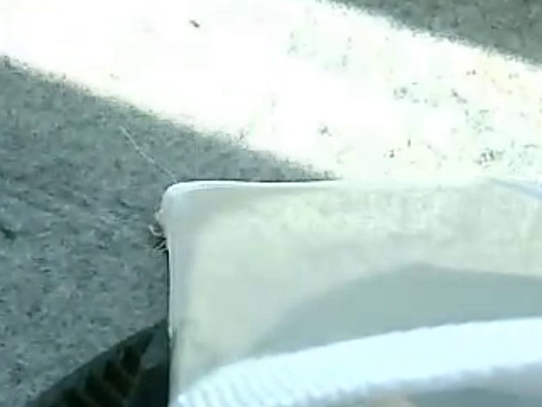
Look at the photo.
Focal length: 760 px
<question>Give an estimate of the distance between the spot at pixel (314, 19) and the spot at pixel (88, 70).
Options: 0.098 meters | 0.052 meters</question>
<answer>0.098 meters</answer>
<question>From the camera's point of view, is the spot at pixel (314, 19) more than 0.4 meters away?
Options: No | Yes</question>
<answer>No</answer>
<question>Give me the depth of the spot at pixel (134, 4).
Options: 0.322 meters | 0.149 meters | 0.219 meters</question>
<answer>0.322 meters</answer>
